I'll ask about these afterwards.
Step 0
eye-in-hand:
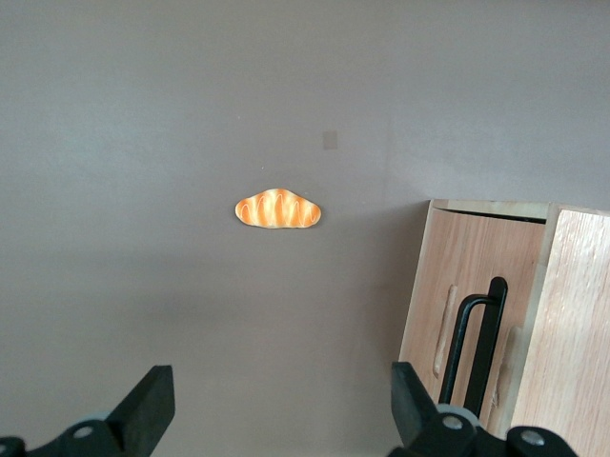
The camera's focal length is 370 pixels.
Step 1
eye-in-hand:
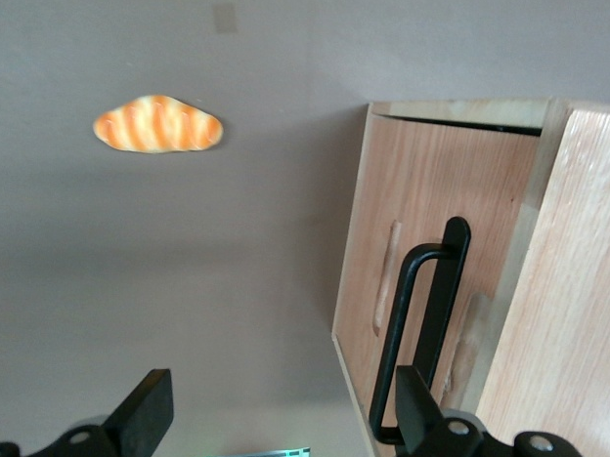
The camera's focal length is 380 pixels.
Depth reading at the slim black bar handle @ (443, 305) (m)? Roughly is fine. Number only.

0.26

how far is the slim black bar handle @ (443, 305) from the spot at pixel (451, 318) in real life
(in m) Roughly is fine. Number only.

0.01

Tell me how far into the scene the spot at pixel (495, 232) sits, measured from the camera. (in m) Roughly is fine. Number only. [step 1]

0.21

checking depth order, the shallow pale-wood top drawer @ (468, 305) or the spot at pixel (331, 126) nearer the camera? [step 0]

shallow pale-wood top drawer @ (468, 305)

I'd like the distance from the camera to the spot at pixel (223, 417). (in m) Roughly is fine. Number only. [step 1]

0.59

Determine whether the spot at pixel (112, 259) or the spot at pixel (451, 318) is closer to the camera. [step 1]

spot at pixel (451, 318)

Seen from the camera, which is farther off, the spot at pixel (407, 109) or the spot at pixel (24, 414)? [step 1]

spot at pixel (24, 414)

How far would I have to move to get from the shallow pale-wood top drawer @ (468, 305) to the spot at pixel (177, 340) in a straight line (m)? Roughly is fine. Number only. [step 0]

0.49

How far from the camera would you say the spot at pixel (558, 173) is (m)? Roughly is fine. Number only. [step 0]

0.61

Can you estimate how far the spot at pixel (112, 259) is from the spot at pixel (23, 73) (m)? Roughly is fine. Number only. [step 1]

0.23

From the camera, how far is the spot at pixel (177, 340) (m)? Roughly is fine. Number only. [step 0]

0.64

